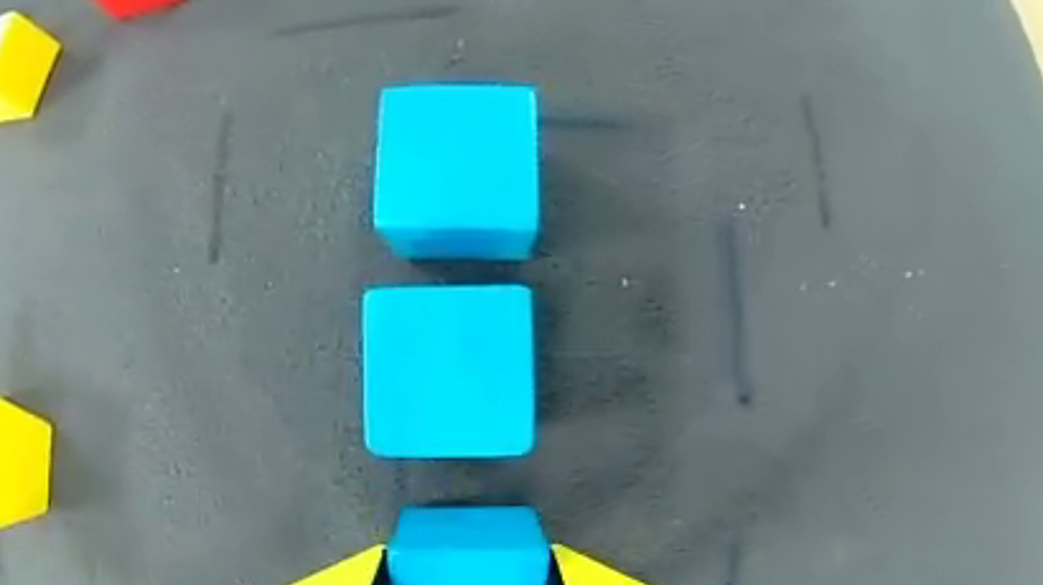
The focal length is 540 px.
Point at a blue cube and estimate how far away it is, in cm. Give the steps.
Position in the image: (456, 158)
Edge pixels: (377, 171), (538, 171)
Apparent size = 538 − 377 = 161 px
Physical size ≈ 3.0 cm
Distance = focal length × physical size / apparent size = 540 × 3.0 / 161 = 10.1 cm
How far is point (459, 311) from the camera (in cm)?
9.4
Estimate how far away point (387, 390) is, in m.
0.094
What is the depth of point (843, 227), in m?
0.123
